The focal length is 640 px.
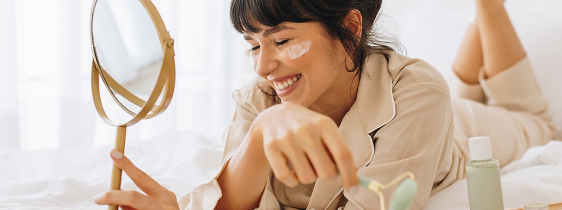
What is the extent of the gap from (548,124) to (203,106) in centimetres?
180

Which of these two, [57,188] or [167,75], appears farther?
[57,188]

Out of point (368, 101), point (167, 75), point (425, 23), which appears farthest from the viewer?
point (425, 23)

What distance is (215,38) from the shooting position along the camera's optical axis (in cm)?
329

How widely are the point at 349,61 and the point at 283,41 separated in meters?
0.19

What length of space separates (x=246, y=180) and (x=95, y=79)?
28 cm

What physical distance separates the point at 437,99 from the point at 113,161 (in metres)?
0.59

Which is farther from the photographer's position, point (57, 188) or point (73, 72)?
point (73, 72)

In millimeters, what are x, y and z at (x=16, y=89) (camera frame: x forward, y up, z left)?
(2533, 61, 1059)

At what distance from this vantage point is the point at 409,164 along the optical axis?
1.08 m

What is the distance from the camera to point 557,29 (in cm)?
202

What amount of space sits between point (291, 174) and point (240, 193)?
36 cm

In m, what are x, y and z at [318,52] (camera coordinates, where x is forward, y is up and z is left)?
(1.16, 0.10, -0.07)

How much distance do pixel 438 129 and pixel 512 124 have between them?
759 millimetres

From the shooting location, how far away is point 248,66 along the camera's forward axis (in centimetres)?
352

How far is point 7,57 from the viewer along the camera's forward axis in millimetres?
2498

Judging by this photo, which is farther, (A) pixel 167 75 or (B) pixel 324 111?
(B) pixel 324 111

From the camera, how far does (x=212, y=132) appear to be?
3284 millimetres

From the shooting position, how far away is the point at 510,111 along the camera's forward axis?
1.96 m

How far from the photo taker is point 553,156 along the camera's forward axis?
1.46m

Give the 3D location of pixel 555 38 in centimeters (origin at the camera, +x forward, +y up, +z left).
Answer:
(200, 21, -86)

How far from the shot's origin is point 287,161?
0.85 meters

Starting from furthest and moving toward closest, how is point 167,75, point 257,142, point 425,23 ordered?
1. point 425,23
2. point 257,142
3. point 167,75
